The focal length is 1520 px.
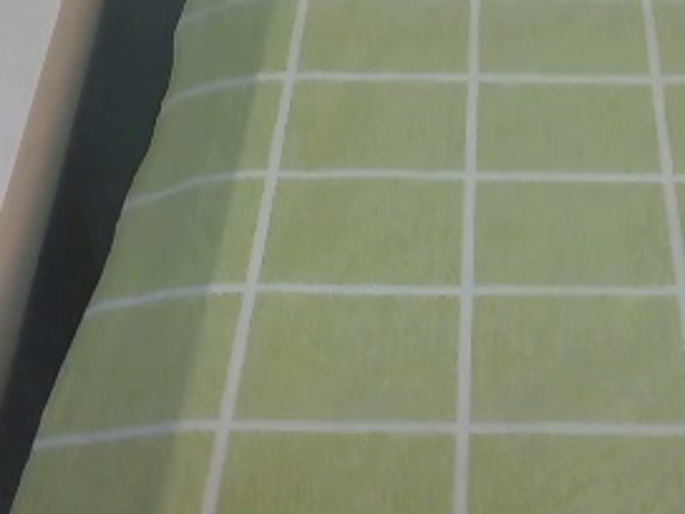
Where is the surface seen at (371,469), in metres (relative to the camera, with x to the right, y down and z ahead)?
(0.006, 0.043, 0.311)

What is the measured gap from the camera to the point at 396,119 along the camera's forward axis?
396 mm

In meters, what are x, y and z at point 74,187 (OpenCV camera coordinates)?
(-0.081, -0.021, 0.473)

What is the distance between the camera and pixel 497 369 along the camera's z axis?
32.9cm

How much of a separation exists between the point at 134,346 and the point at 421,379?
64 millimetres

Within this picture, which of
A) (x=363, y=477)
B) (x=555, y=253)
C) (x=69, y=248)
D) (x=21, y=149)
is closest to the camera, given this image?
(x=363, y=477)

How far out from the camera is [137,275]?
1.181 feet

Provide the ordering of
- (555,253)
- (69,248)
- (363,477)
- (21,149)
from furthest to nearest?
(69,248) → (21,149) → (555,253) → (363,477)

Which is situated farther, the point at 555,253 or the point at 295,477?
the point at 555,253

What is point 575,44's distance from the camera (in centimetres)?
41.8

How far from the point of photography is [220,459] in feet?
1.034

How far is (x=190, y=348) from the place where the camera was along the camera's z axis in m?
0.340

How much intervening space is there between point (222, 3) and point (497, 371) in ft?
0.549

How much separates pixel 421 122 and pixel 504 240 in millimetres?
51

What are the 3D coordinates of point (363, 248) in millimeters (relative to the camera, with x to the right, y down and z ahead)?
(5, -2, 361)

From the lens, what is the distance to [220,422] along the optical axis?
323 millimetres

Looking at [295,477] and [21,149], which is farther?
[21,149]

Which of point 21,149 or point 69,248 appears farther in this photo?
point 69,248

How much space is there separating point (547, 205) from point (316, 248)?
57 mm

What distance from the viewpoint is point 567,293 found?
0.345 metres

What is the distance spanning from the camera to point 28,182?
397 mm

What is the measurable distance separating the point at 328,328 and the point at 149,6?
33.2cm
